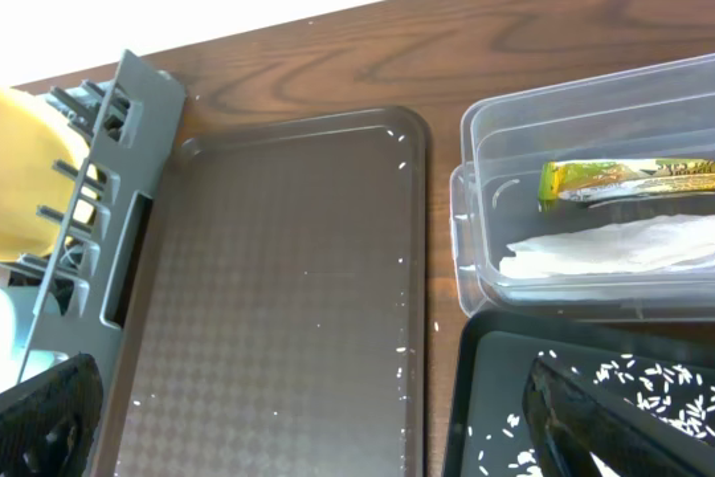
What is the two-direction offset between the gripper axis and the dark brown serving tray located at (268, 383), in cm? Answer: 3.6 cm left / 20.4 cm down
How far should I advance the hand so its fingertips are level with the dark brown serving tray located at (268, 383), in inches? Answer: 8.6 in
